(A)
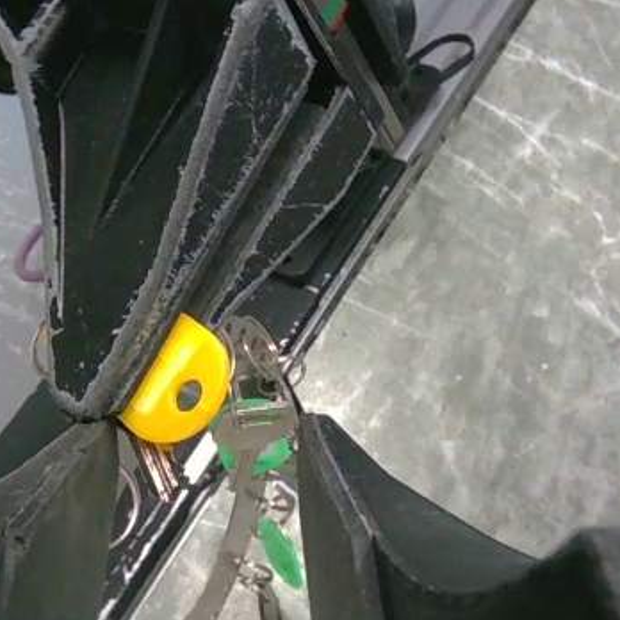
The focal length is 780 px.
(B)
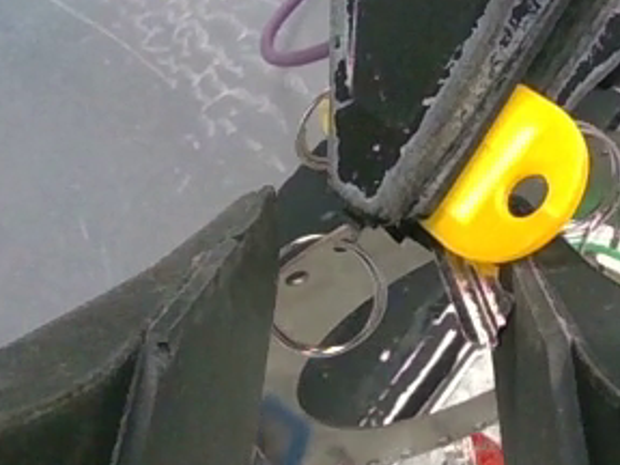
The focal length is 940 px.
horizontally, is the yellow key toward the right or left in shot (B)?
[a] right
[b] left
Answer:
a
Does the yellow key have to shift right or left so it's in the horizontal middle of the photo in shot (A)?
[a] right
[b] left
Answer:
a
